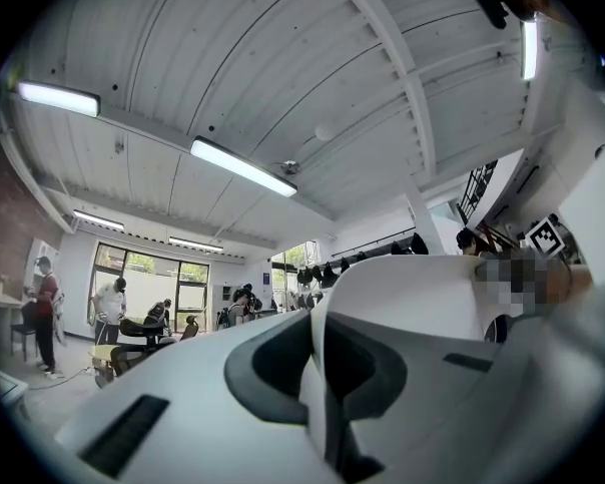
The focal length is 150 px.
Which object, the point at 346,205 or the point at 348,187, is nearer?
the point at 348,187

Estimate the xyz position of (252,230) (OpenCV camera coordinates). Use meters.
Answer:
(-1.129, -0.248, 3.347)

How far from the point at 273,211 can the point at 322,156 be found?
54.43 inches

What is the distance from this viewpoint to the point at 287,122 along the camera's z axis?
49.15 inches

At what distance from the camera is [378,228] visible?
7.23 metres

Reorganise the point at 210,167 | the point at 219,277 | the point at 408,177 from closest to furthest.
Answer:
the point at 210,167 → the point at 408,177 → the point at 219,277

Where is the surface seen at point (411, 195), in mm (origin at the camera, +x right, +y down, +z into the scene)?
(1655, -697, 1937)

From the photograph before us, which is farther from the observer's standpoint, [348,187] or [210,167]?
[348,187]

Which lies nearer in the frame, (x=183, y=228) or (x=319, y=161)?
(x=319, y=161)

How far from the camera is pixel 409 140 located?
141.4 centimetres

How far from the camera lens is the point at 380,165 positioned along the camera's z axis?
1.83 metres

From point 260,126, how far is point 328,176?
1.11 meters

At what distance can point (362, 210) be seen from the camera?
8.281 ft

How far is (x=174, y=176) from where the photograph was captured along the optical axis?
1612 mm

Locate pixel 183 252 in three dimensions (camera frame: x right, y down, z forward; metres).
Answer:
(-3.318, 0.301, 3.630)

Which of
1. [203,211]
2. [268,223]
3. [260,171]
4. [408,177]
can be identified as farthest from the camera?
[268,223]

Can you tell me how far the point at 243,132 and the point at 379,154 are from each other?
1.64 m

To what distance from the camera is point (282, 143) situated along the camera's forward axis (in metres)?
1.47

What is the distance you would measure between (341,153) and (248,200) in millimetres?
1568

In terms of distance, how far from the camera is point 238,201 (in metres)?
2.33

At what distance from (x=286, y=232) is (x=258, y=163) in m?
2.05

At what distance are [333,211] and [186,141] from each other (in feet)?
8.35

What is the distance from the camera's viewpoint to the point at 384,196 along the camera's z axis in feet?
7.39
